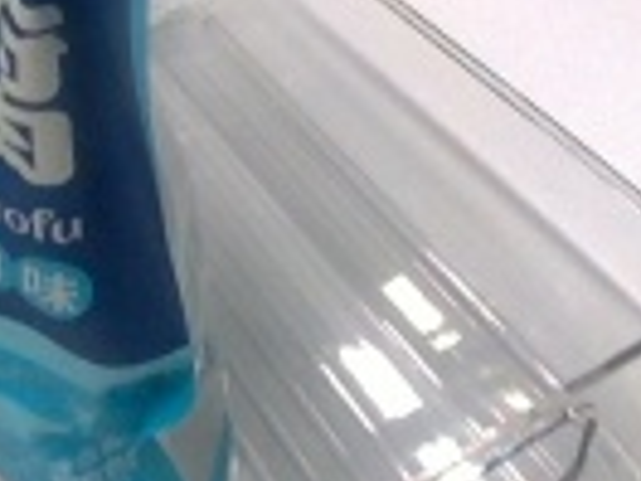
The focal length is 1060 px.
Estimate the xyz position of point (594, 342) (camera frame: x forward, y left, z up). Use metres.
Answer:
(0.311, -0.077, -0.028)

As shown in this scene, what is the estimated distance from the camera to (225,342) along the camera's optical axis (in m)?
0.312

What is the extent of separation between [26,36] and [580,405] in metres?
0.126

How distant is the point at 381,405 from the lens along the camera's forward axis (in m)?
0.297

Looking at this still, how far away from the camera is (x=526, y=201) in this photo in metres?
0.349

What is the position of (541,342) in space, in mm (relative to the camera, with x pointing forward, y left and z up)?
(311, -62, -28)

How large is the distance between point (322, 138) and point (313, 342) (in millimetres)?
87

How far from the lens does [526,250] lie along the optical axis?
33.5 cm

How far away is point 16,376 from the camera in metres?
0.216

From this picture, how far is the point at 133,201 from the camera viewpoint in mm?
170

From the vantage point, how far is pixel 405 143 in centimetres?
36.8

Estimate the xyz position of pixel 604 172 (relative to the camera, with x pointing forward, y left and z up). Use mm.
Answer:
(246, -64, 16)

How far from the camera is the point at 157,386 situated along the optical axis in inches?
8.19

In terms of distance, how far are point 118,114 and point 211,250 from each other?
0.591ft

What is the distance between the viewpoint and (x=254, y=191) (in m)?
0.352

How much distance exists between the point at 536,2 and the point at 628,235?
199 mm

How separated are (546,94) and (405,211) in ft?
0.259

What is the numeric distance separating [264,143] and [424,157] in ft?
0.181
